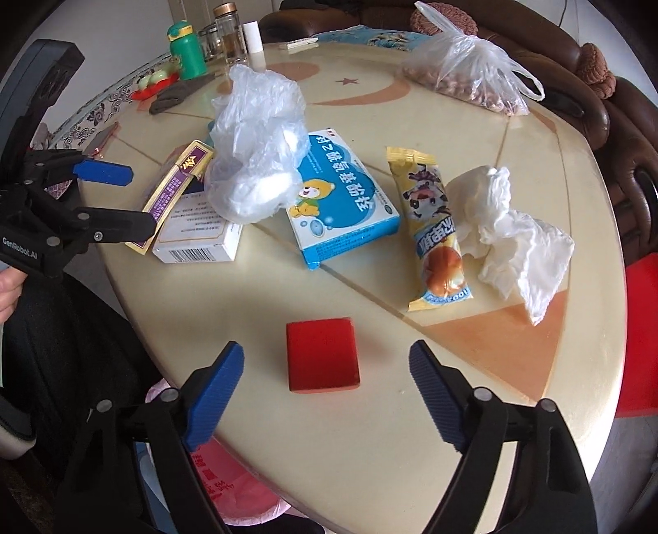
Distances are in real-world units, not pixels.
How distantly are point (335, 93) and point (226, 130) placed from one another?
0.217 meters

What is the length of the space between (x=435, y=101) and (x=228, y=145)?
1.005ft

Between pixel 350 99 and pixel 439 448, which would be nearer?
pixel 439 448

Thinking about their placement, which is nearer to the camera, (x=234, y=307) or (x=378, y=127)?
(x=234, y=307)

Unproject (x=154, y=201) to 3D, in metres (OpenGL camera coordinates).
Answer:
(-0.119, 0.053, -0.141)

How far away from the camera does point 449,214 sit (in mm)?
130

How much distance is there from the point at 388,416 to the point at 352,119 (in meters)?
0.278

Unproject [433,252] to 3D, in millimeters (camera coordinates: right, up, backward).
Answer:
(58, 14, -127)

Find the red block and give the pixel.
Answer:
(322, 355)

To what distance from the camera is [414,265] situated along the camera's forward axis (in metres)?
0.151

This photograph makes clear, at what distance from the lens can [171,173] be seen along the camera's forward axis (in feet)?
0.465

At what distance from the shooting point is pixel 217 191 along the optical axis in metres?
0.136

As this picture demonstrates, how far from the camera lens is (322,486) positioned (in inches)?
3.83

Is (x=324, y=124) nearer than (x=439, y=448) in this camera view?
No

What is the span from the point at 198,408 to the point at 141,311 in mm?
130

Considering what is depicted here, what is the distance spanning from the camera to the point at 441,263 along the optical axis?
12.3cm

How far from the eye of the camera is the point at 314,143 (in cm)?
18.0

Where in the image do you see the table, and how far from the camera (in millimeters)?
(370, 452), 105 millimeters

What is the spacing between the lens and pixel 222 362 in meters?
0.090
